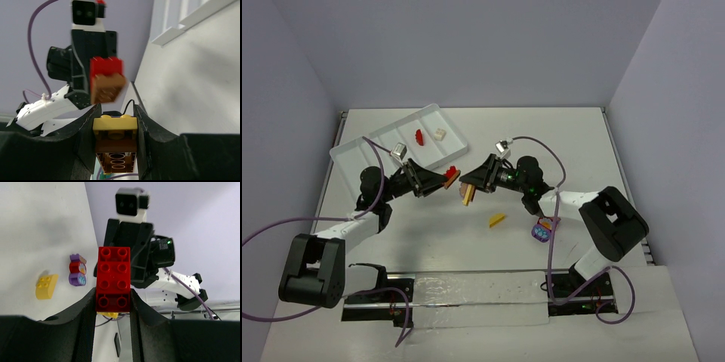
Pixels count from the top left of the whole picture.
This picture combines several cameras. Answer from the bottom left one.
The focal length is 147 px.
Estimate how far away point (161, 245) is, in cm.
31.4
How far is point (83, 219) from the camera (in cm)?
62.7
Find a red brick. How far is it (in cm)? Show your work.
Location: (113, 279)
Edges: (112, 312), (114, 246)
Apparent size = √((114 - 112)² + (312 - 246)²) = 66 px
Real size ≈ 6.1 cm
Depth = focal length · real size / apparent size = 147 · 6.1 / 66 = 13.6 cm
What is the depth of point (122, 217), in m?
0.27
